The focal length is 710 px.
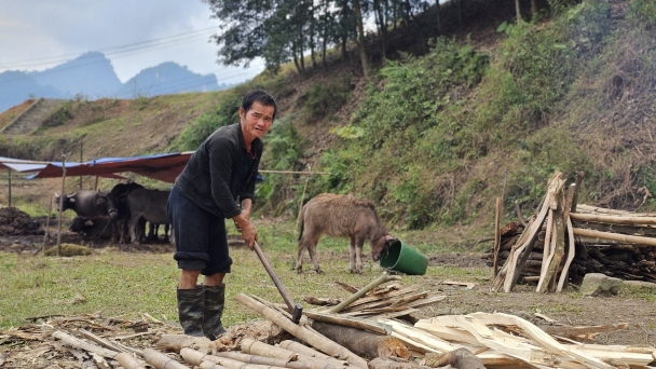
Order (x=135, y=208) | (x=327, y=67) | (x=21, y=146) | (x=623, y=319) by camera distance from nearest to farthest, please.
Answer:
(x=623, y=319) → (x=135, y=208) → (x=327, y=67) → (x=21, y=146)

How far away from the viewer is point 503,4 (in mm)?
27906

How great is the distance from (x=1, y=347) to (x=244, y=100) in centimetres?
278

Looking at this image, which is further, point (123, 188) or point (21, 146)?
point (21, 146)

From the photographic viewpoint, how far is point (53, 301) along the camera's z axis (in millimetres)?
8555

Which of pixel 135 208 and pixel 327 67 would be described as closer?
pixel 135 208

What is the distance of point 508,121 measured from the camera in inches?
761

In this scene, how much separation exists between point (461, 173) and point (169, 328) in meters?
13.8

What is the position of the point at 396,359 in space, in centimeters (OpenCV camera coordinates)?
(39, 101, 407)

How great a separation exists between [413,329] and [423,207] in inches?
550

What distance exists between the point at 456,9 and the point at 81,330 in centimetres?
2705

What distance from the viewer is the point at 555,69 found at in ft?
63.5

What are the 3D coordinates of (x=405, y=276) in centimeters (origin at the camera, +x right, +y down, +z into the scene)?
(122, 145, 1115)

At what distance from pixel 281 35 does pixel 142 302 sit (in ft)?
73.2

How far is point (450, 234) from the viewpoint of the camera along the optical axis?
16.8m

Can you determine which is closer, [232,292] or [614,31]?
[232,292]

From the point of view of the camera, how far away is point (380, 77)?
27.7 metres

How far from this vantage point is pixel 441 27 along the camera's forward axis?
29.0 m

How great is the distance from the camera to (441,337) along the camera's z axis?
4.75 metres

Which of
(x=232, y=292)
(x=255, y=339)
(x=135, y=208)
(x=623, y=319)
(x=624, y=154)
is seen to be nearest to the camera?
(x=255, y=339)

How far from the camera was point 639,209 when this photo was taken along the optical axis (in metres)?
14.3

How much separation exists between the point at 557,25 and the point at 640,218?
43.6ft

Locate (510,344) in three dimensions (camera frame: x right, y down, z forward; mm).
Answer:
(1156, 1013, 4469)
